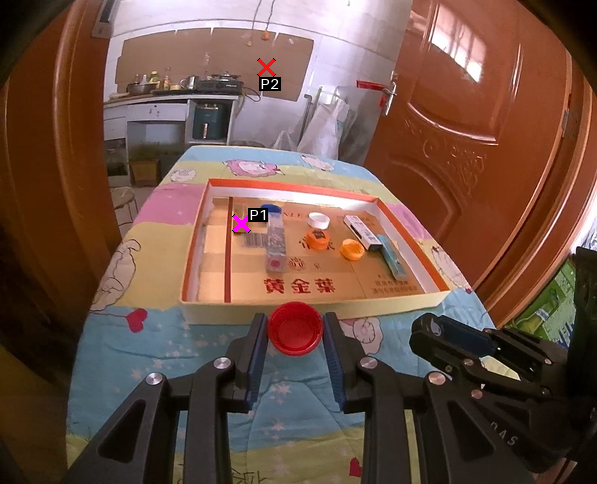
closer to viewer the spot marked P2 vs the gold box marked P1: The gold box marked P1.
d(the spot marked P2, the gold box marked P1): 200.5 centimetres.
